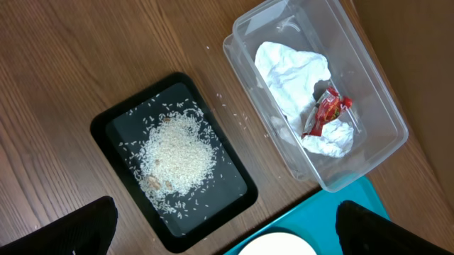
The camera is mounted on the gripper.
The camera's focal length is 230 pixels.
Please estimate how far the black tray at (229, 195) lies ahead of the gripper tips along its pointing axis. Report lengths in inches. A rough figure will do. Digits only.
Answer: 11
